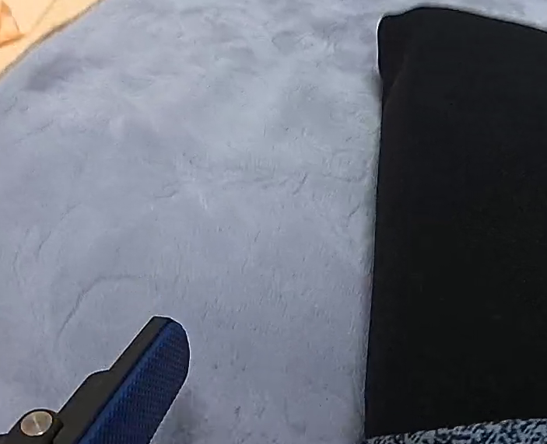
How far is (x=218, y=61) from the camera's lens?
0.232 metres

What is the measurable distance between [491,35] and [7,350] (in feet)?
0.744

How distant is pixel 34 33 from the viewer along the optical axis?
258 mm

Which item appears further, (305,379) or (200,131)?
(200,131)

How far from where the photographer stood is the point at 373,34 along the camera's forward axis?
0.251 m

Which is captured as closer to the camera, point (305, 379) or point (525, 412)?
point (525, 412)

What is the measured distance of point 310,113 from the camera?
20.9 centimetres

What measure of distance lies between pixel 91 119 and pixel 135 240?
0.073 meters

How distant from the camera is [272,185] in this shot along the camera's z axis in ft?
0.599

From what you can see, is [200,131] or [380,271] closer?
[380,271]

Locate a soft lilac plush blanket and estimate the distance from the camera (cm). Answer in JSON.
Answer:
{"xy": [148, 196], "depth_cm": 17.9}

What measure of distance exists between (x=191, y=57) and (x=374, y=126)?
0.103m

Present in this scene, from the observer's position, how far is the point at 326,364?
14.4 centimetres

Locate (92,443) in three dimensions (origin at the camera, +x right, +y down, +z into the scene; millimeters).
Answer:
(-33, 38, 74)

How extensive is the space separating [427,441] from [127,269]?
11.0 cm

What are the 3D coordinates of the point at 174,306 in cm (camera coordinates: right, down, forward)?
(-3.3, 2.8, 15.4)

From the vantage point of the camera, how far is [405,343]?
0.122 m

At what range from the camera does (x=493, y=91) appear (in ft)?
0.522
